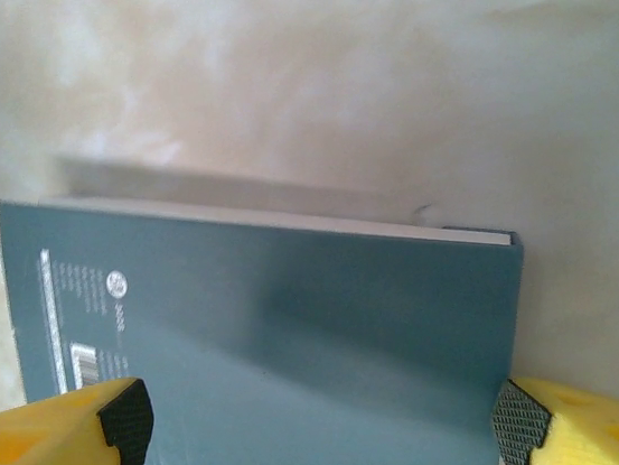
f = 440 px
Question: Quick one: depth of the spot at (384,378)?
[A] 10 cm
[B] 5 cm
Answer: [A] 10 cm

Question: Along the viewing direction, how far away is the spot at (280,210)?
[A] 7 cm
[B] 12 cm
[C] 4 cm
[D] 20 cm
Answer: [B] 12 cm

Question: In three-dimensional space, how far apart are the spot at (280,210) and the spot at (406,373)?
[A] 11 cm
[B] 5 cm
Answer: [B] 5 cm

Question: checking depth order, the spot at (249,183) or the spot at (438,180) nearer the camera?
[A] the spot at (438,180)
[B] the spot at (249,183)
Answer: [A] the spot at (438,180)

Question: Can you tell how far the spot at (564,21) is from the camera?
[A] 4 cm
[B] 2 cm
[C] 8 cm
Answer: [C] 8 cm

